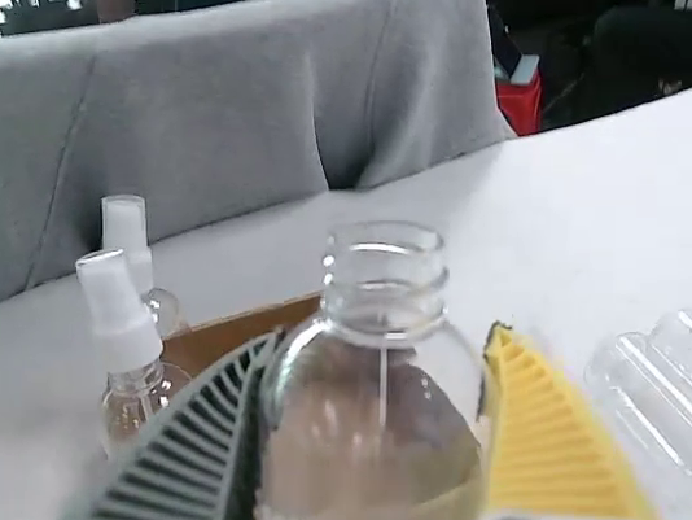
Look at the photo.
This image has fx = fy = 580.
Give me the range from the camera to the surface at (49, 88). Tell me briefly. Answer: Roughly 0.454 m.
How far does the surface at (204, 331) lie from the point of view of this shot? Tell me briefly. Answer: 0.338 m.
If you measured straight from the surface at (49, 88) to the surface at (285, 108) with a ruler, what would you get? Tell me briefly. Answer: About 0.188 m.
